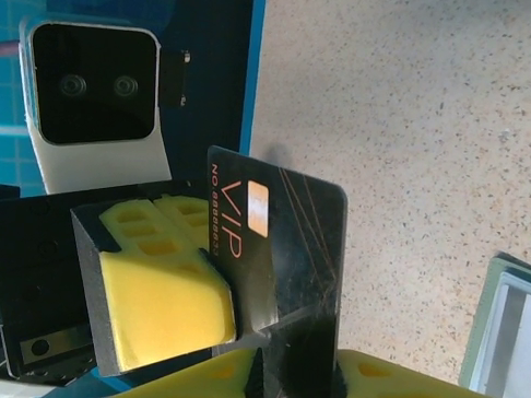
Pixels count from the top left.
how much up/down does the arm need to go, in the gripper frame, to face the dark credit card straight on
(A) up by 3 cm (B) down by 3 cm
(A) up by 3 cm
